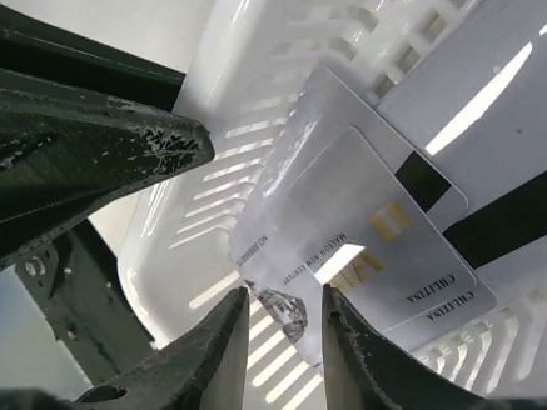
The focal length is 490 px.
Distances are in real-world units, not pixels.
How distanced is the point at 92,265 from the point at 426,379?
0.827ft

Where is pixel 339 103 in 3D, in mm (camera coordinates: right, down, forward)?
(19, -28, 137)

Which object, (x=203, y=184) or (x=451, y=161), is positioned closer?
(x=451, y=161)

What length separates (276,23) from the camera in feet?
0.358

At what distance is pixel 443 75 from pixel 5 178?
0.102m

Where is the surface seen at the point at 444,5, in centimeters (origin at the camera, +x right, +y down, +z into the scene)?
(3.8, -4.5, 11.0)

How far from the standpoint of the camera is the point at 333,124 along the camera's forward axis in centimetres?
14.2

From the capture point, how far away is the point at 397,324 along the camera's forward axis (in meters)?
0.153

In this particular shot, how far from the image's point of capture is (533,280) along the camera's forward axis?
11.9 centimetres

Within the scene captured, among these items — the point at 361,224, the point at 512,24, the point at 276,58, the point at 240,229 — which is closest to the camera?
the point at 512,24

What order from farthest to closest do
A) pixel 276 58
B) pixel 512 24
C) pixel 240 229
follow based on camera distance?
1. pixel 240 229
2. pixel 276 58
3. pixel 512 24

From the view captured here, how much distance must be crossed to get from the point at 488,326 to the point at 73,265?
0.257 metres

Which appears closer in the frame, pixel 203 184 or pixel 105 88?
pixel 105 88

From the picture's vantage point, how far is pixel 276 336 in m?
0.193

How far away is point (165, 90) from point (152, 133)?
0.044 feet

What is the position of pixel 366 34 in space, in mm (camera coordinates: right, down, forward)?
(24, -44, 126)

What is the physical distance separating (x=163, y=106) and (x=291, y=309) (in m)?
0.095

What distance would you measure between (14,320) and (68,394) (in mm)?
86

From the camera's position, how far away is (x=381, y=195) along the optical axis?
139 mm

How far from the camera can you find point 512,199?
0.113 metres

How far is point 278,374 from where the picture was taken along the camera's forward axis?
0.184 meters

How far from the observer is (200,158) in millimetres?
126

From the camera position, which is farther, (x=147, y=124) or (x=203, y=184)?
(x=203, y=184)
